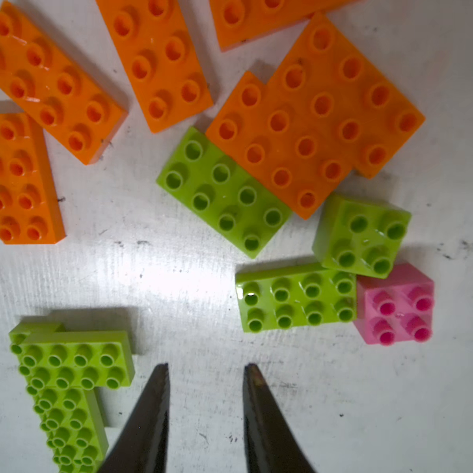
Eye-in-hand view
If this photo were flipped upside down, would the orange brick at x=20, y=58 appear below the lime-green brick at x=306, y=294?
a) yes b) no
a) yes
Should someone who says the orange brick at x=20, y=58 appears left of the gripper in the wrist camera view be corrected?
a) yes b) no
b) no
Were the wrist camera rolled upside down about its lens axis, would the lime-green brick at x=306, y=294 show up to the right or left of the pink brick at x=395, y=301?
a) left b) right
b) right
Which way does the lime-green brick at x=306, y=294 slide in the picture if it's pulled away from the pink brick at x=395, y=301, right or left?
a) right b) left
b) left
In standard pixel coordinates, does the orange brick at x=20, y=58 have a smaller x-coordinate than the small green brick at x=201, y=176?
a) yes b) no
a) yes
